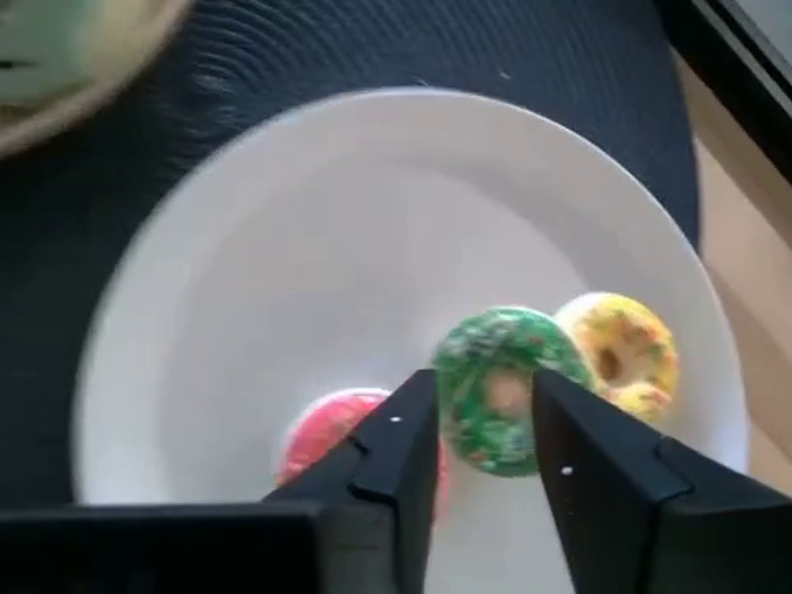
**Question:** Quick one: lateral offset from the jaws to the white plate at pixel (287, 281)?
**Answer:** 60 mm left

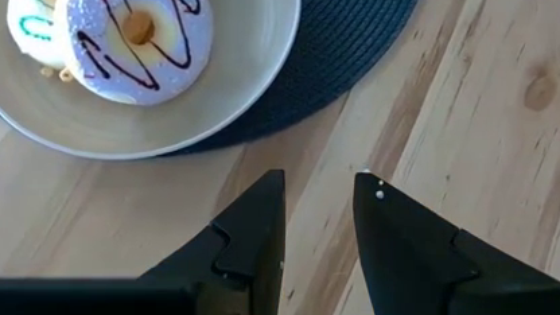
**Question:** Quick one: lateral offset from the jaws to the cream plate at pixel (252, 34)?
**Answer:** 34 mm left

